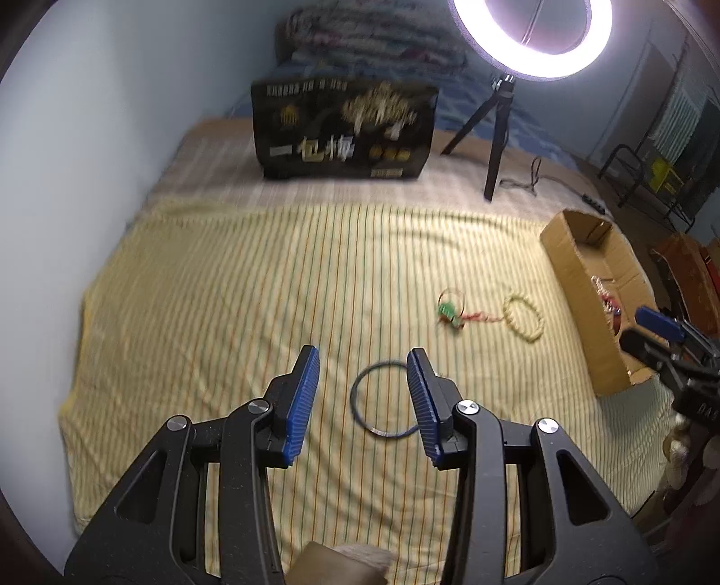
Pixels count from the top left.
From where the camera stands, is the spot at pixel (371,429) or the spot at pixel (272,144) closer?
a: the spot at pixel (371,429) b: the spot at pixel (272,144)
a
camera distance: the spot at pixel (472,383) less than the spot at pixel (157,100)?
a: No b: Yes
b
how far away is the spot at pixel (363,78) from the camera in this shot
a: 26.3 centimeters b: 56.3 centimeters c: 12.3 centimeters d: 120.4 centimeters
a
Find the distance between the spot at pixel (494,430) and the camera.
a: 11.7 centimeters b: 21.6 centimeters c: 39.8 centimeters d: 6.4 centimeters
d
